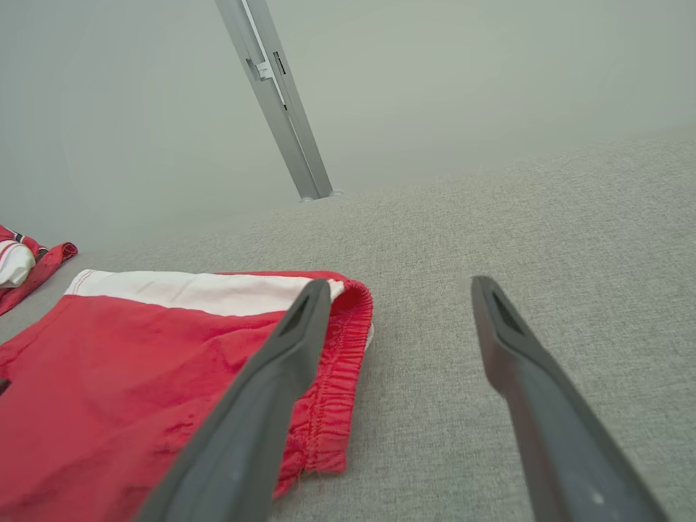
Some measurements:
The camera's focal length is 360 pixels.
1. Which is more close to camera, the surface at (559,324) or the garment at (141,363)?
surface at (559,324)
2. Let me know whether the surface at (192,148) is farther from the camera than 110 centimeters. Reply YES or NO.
NO
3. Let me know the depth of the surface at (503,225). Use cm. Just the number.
26.3
